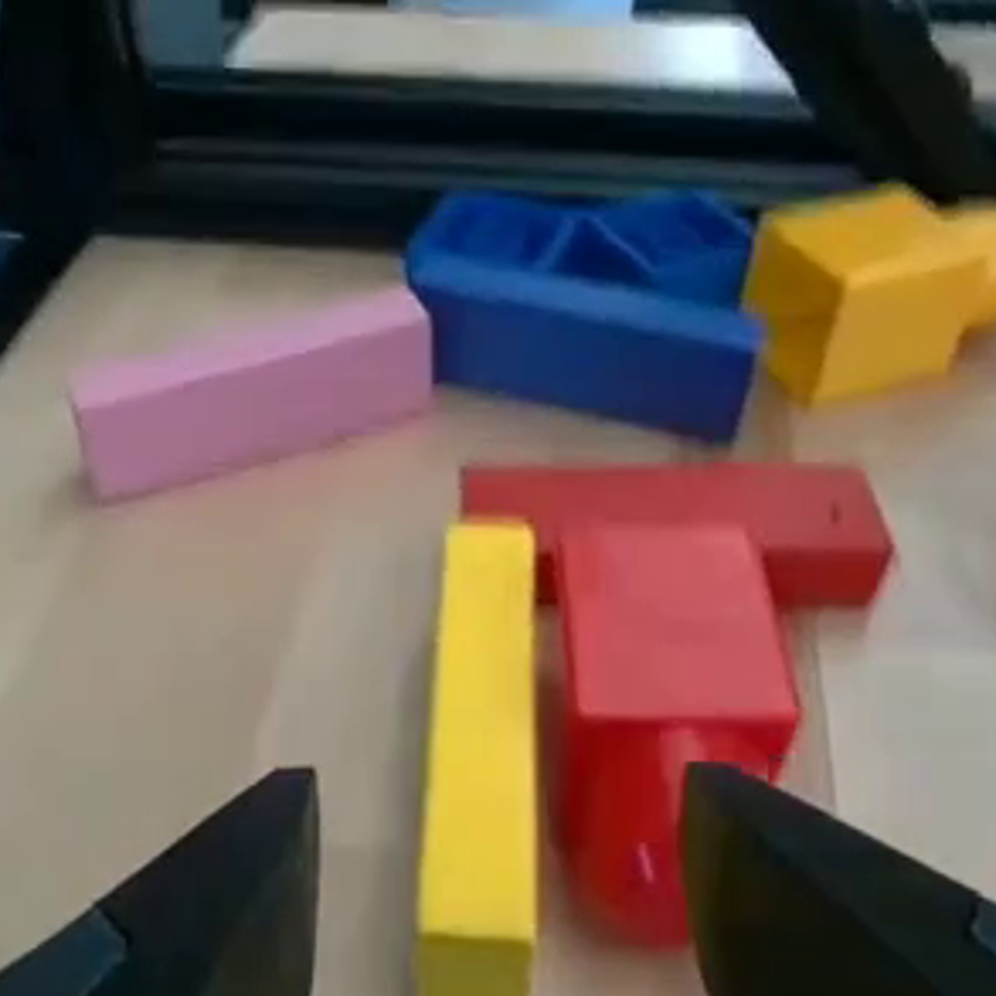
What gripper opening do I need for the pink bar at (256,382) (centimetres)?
about 3 centimetres

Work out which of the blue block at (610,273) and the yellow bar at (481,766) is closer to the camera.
the yellow bar

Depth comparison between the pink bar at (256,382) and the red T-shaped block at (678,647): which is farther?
the pink bar

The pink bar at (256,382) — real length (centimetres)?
about 7 centimetres

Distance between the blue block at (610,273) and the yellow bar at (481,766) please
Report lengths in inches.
about 6 inches

